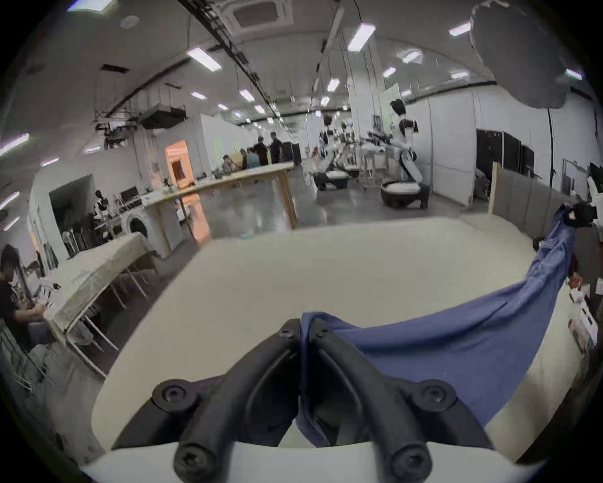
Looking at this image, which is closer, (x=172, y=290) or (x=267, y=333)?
(x=267, y=333)

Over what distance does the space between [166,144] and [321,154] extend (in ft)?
20.469

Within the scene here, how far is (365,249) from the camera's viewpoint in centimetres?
72.8

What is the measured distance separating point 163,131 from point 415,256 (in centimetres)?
835.6

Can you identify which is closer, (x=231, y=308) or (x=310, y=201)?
(x=231, y=308)

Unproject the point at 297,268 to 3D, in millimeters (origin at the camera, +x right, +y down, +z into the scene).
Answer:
(-16, 104, 677)

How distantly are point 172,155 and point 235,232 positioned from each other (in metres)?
6.065

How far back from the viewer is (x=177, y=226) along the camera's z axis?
215.8 centimetres

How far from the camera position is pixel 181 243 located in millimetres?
2296

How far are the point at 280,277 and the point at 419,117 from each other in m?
3.797

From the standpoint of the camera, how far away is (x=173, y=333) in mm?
437

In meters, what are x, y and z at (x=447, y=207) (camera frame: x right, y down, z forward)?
(2.229, -0.523, 2.152)

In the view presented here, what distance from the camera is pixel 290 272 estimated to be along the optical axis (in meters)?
0.662

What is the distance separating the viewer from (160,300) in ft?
1.900

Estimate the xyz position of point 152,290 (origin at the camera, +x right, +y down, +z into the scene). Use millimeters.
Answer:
(-1492, 494, 1372)

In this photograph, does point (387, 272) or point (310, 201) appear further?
point (310, 201)

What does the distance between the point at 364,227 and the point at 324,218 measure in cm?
150.6

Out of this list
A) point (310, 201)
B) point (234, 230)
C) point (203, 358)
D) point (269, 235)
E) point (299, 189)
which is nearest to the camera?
point (203, 358)

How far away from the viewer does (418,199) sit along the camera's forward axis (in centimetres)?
210.1

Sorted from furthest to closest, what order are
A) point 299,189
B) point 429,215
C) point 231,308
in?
point 299,189 → point 429,215 → point 231,308

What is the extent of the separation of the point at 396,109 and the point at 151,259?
3.306 meters

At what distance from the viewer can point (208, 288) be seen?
0.632 metres

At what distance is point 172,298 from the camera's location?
593 millimetres
